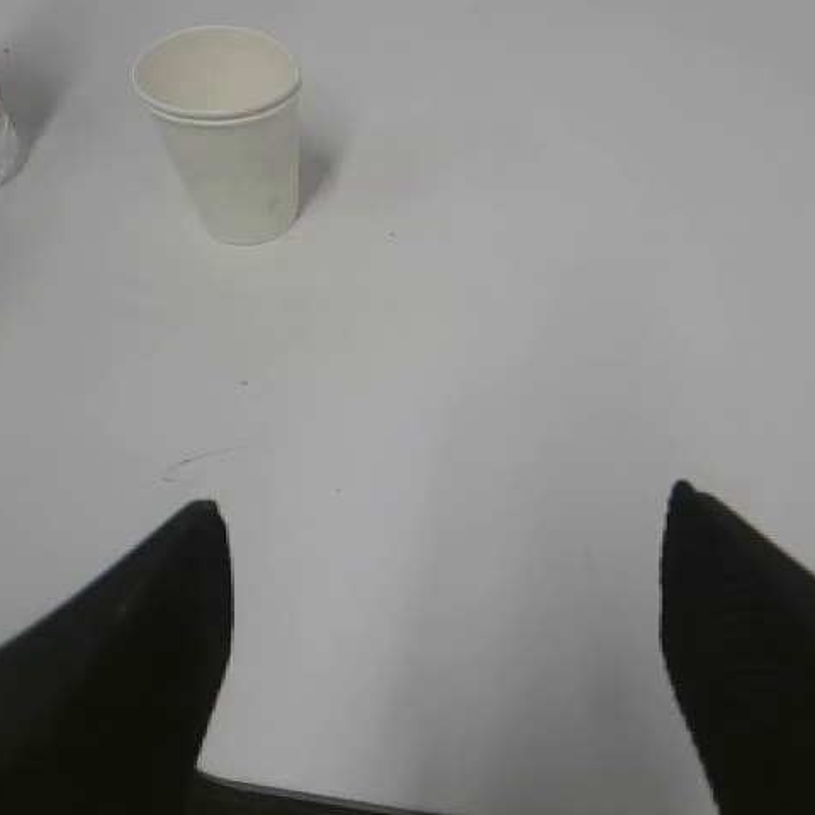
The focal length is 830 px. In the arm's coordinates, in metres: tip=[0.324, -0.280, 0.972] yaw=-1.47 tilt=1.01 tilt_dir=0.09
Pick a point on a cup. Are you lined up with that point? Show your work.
Cup: pixel (230, 138)
Spot straight below the gripper: (425, 775)
Offset right in the picture ≈ -0.089 m
Offset up in the picture ≈ 0.252 m
Picture right, in the arm's axes = (cos(yaw), sin(yaw)) = (cos(-1.47), sin(-1.47)) = (0.101, -0.995)
Picture up, in the arm's axes = (-sin(yaw), cos(yaw)) = (0.995, 0.101)
Move = offset right × picture right + offset up × picture up = -0.089 × (0.101, -0.995) + 0.252 × (0.995, 0.101) = (0.242, 0.114) m
Goal = tip + move = (0.324, -0.280) + (0.242, 0.114) = (0.566, -0.166) m
Distance to move = √(0.242² + 0.114²) = 0.268 m
Lined up (within 0.02 m)? 0.268 ≥ 0.02, so no
